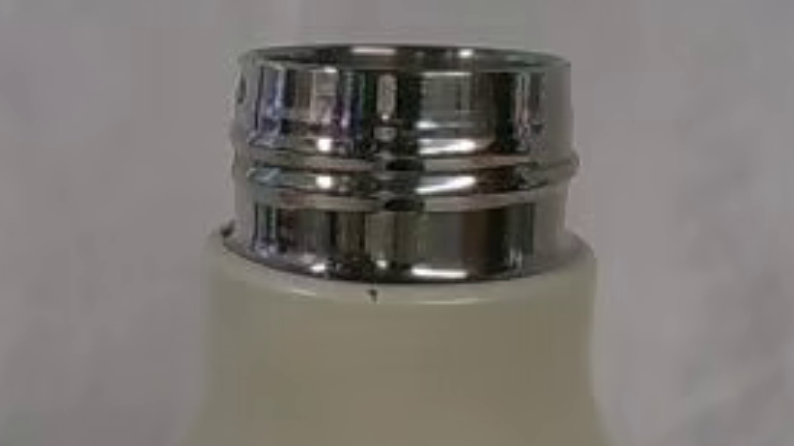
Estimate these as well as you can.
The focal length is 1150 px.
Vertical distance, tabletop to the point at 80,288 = 83 millimeters
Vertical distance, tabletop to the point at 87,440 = 0 millimeters
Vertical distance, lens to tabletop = 235 millimeters
